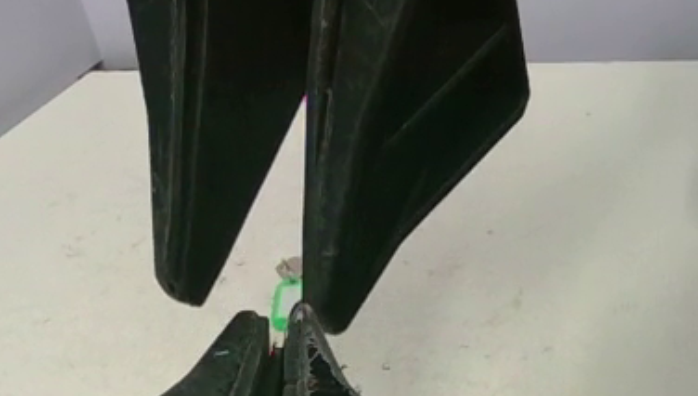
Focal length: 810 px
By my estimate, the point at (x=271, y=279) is 53.8 centimeters from the camera.
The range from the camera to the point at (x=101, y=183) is 70.7 centimeters.
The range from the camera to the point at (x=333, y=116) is 16.1 centimeters.
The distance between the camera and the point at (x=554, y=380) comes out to 42.0 centimeters.
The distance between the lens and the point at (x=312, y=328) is 13.1 centimeters.
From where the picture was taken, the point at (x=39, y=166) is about 75.9 centimeters away.
